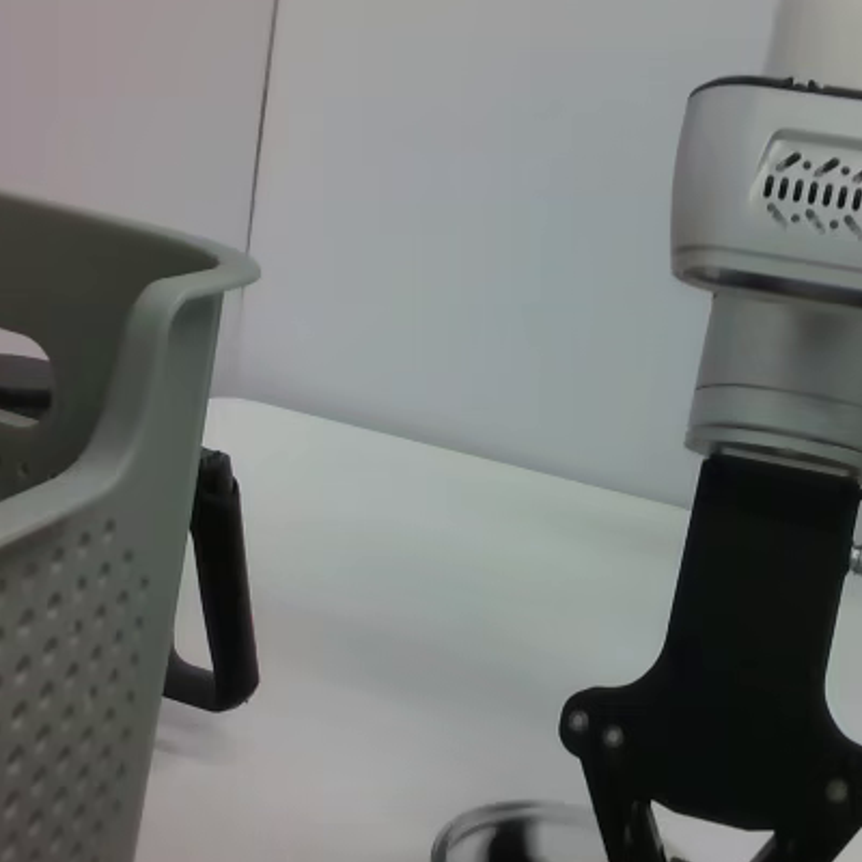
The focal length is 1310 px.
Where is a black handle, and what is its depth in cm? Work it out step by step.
Pixel: (220, 690)
Edges: (207, 711), (240, 496)
Apparent size = √((240 - 207)² + (711 - 496)²) = 218 px
Actual size ≈ 7.8 cm
Depth = focal length × actual size / apparent size = 1310 × 7.8 / 218 = 46.9 cm
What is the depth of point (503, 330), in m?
0.882
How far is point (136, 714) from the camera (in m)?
0.329
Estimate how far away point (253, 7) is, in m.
0.837
